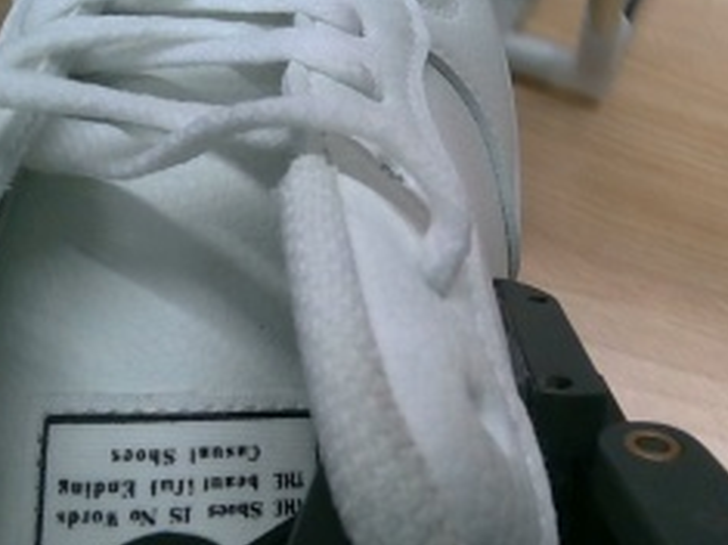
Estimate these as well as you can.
Can you estimate how far the spot at pixel column 181, row 391 is from the spot at pixel column 252, row 63 (m)? Number only. 0.044
i need the depth for the spot at pixel column 286, row 456
(in m) Number only. 0.087
How far back from the lens is the spot at pixel column 252, row 63 (m)? Number only. 0.093
What's the camera depth reading for the spot at pixel column 100, row 484 (m)? Number only. 0.086
How much is the distance from the spot at pixel column 577, row 422 to the spot at pixel column 577, row 487 (m)? Number only. 0.008
What's the depth to the spot at pixel column 636, row 113 (m)? Number only. 0.202
Please tell me the depth of the spot at pixel column 577, row 422 as seen from the camera. (in m) Number only. 0.076
